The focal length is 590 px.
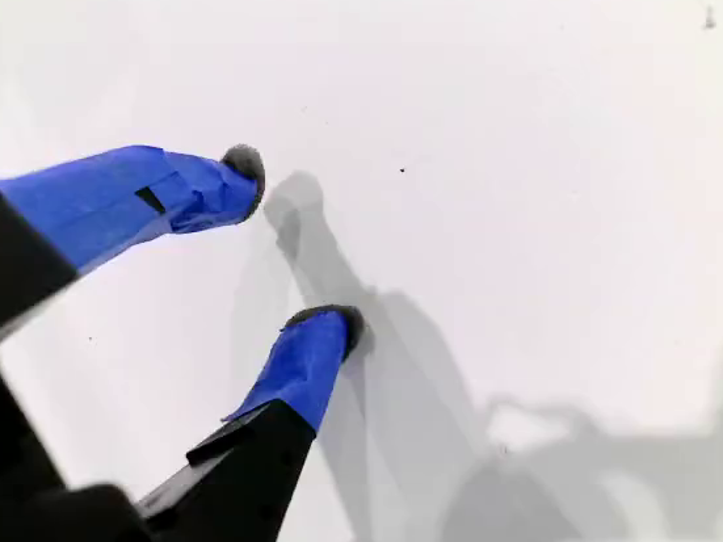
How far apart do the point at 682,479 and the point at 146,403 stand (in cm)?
16.8

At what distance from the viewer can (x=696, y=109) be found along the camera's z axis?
0.324 ft

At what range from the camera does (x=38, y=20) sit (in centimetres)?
22.8

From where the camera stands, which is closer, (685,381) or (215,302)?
(685,381)

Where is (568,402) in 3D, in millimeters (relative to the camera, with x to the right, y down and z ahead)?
(42, 26, 118)

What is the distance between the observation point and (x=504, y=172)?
0.121 m

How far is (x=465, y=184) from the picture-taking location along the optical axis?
12.7cm

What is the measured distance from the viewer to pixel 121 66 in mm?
198

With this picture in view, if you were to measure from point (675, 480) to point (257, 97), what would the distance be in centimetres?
13.2

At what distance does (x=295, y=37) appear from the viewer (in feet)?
0.494

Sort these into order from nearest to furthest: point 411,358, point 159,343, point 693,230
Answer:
point 693,230, point 411,358, point 159,343

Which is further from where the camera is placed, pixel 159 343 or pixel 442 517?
pixel 159 343

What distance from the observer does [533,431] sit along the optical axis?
4.88 inches

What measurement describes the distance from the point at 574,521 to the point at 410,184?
7.9 cm

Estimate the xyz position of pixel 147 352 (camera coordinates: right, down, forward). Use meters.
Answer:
(-0.073, 0.028, 0.207)

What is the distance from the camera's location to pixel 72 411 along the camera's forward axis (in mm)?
243

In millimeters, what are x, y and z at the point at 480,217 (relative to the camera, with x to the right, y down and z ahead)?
(25, -11, 125)

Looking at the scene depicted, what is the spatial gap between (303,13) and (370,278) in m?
0.069

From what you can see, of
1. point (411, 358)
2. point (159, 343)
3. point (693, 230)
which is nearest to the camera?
point (693, 230)

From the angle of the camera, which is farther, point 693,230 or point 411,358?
point 411,358

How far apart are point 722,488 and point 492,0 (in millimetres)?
101

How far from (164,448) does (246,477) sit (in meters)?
0.133

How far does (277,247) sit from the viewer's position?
16.3cm
